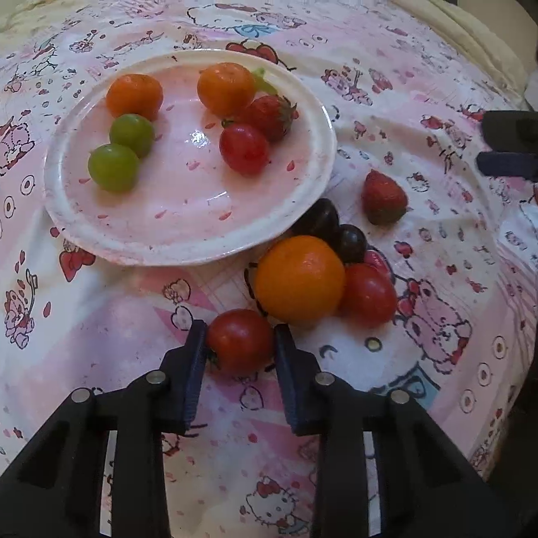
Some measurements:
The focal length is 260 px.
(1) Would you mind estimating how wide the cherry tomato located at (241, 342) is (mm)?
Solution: About 28 millimetres.
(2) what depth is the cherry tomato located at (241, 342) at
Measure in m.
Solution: About 0.104 metres.
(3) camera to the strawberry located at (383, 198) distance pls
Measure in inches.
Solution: About 5.1 inches.
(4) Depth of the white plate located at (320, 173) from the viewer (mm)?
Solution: About 132 millimetres.
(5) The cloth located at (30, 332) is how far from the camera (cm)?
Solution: About 10.9 centimetres.
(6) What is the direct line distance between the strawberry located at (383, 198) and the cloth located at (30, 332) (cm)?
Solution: About 22.4 centimetres.
